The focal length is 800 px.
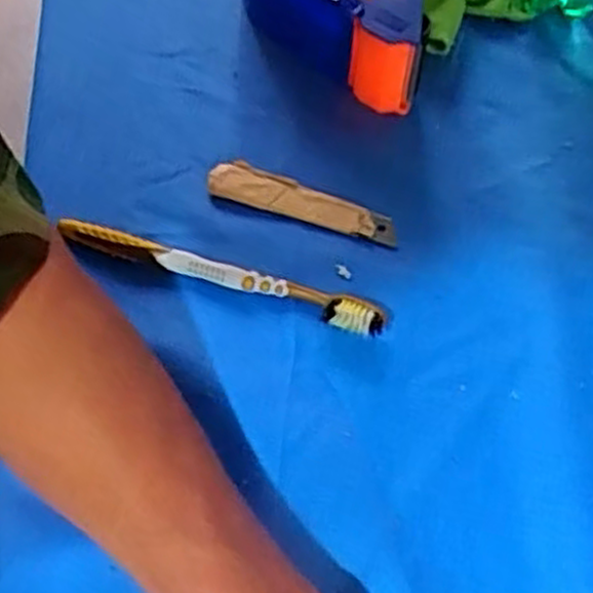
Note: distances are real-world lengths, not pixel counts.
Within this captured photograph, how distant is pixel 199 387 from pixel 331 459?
7.3 cm

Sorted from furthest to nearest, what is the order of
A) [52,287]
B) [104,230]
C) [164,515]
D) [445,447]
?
1. [104,230]
2. [445,447]
3. [52,287]
4. [164,515]

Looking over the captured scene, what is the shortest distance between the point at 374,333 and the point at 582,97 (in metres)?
0.216

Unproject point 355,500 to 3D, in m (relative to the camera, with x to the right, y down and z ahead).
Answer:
(0.028, 0.095, 0.374)

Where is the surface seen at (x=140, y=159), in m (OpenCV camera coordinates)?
(-0.091, -0.080, 0.469)

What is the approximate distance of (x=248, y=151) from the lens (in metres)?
0.472

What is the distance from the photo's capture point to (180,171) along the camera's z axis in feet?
1.533

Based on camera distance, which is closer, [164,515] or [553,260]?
[164,515]

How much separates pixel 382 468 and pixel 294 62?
266 millimetres

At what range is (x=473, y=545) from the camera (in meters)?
0.367

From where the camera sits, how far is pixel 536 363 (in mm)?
406

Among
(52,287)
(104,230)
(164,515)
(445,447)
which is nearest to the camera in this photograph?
(164,515)

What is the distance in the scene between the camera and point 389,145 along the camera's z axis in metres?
0.482

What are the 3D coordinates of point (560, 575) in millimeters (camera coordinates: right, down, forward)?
(120, 126, 361)

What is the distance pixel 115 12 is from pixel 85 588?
0.362 meters

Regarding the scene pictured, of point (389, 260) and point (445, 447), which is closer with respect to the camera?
point (445, 447)

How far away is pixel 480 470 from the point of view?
0.384 metres

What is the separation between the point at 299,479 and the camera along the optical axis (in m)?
0.376

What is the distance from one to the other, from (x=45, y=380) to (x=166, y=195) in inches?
6.17

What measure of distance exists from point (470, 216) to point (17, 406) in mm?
261

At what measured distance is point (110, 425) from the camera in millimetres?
328

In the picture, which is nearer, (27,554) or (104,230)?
(27,554)

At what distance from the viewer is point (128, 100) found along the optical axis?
489mm
